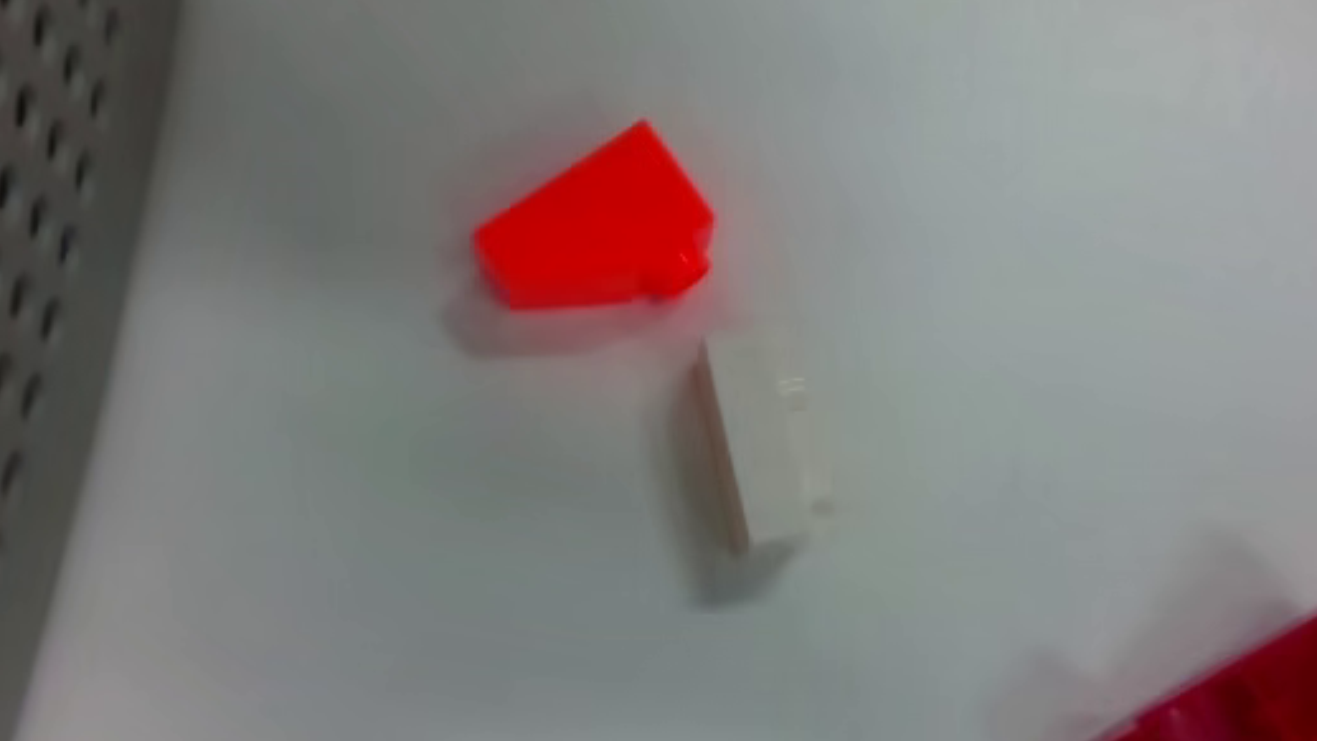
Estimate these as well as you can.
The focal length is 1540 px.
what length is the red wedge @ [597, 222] Around 0.034 metres.
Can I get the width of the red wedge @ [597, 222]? Around 0.023 metres.
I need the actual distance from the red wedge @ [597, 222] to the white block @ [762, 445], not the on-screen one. Around 0.041 metres.
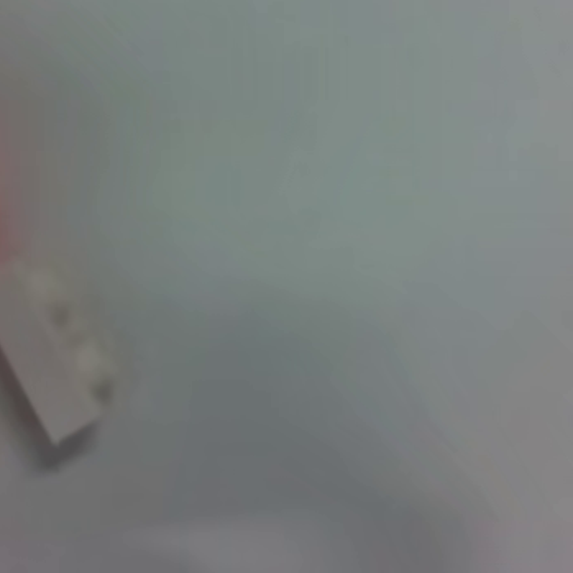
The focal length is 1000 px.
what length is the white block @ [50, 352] Around 0.031 metres.
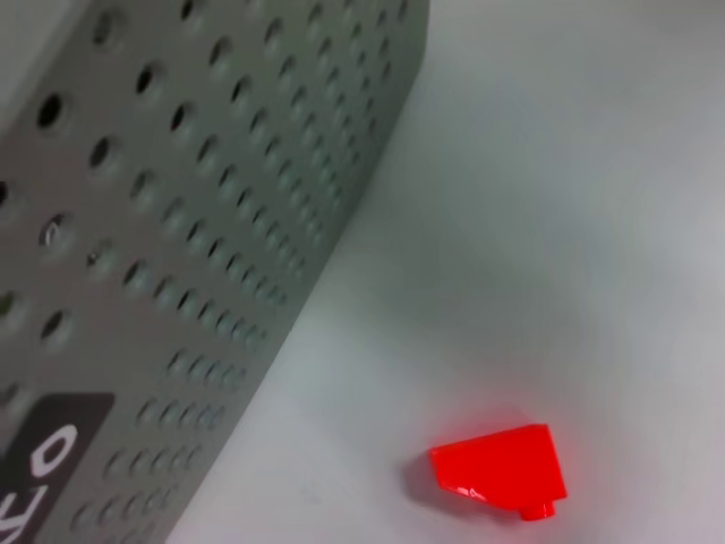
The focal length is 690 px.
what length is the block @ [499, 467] Around 0.029 metres.
